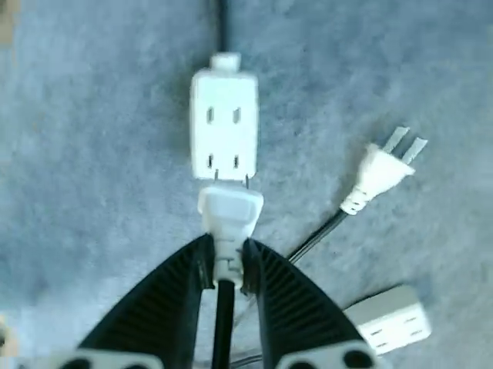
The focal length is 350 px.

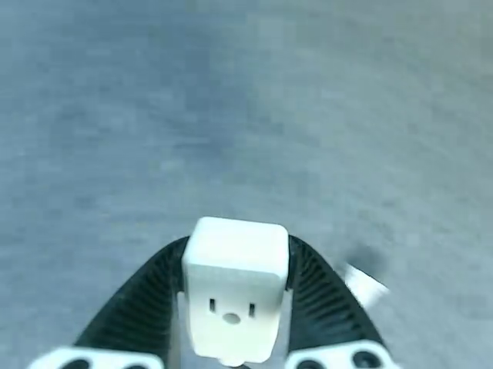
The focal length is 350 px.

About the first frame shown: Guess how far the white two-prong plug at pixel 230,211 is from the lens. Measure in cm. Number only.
12.6
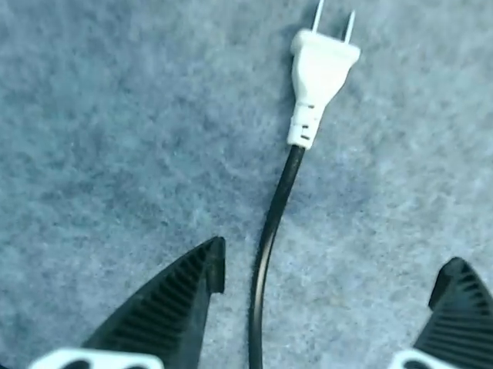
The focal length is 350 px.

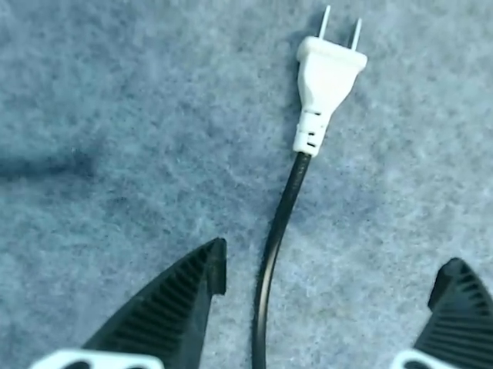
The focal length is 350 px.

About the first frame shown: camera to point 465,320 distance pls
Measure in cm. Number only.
23.9
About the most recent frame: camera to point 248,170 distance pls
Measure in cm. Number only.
12.7
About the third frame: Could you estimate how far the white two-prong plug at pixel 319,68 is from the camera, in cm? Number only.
12.1
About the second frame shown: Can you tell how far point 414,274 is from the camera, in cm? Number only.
22.8
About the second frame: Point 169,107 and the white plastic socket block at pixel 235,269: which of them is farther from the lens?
point 169,107
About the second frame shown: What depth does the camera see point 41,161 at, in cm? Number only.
19.9
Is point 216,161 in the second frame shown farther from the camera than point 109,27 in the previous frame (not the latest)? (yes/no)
Yes
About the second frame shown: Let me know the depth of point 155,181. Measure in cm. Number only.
20.7
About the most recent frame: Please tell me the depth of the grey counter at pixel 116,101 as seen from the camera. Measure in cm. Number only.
12.0
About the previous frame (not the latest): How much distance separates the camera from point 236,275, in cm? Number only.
13.2
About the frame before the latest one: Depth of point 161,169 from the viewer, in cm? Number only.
12.6
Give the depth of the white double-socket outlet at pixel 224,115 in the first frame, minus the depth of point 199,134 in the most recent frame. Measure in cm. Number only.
3.1
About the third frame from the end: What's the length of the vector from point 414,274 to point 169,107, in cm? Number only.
18.8
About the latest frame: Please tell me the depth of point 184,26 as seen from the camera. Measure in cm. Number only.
12.3
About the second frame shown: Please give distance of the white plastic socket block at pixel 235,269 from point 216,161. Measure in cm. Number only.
11.0
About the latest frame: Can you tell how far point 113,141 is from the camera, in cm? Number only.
12.1
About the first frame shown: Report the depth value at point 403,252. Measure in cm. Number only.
21.4
